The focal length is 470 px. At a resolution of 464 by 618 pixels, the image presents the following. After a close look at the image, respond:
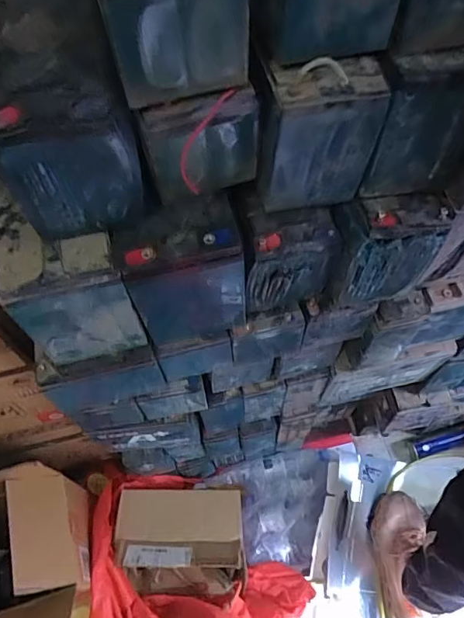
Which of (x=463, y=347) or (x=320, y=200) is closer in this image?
(x=320, y=200)

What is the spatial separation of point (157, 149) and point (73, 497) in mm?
743

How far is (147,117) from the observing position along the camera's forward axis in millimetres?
389

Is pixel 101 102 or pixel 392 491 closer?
pixel 101 102

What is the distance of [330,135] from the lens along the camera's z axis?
43.6 cm

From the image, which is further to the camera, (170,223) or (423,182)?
(423,182)

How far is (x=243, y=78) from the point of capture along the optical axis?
396 mm

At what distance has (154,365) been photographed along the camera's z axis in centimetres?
60.9

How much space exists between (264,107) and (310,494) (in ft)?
3.011

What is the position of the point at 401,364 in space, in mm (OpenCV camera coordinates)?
(292, 97, 811)

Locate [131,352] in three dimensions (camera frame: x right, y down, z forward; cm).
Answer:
(-12.6, 5.6, 58.5)

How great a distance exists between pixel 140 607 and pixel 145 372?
58.4 centimetres

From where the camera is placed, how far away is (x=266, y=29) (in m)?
0.404

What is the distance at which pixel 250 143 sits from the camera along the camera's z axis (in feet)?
1.454

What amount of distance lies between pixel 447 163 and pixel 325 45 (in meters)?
0.186

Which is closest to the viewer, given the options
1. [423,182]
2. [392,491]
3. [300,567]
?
[423,182]

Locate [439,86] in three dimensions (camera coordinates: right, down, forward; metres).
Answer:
(0.180, -0.191, 0.428)

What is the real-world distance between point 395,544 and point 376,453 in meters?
0.220

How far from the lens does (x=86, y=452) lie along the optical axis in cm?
102.8

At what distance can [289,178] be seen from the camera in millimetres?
469

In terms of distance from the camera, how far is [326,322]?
0.625m

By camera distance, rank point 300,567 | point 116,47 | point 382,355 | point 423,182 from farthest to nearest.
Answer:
point 300,567 → point 382,355 → point 423,182 → point 116,47

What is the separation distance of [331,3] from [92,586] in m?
0.931
